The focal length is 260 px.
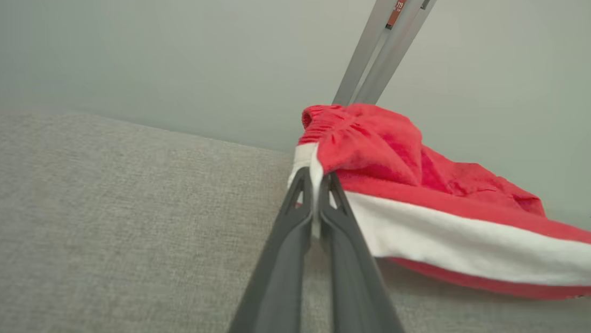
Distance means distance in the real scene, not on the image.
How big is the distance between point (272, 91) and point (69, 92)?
36.4 cm

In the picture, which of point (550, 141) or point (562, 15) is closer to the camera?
point (562, 15)

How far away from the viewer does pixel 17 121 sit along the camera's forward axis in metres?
0.17

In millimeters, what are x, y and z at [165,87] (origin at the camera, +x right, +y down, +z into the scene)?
(-226, -139, 460)

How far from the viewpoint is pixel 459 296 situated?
0.17m

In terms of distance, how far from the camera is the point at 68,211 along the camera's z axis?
13.6 cm

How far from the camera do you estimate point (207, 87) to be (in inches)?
18.06

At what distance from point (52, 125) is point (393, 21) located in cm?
41.3

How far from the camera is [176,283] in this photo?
12.6 centimetres

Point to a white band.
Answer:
(473,248)

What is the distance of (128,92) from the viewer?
18.40 inches

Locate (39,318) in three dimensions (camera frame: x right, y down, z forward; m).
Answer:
(-0.101, 0.060, 0.102)

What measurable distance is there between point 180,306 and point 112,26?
0.45 meters

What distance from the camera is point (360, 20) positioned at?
378 millimetres

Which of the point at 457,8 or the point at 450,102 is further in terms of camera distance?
the point at 450,102

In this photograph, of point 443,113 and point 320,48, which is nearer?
point 320,48

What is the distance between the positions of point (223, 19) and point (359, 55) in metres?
0.21

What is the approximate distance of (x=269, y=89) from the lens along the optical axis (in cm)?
46.0
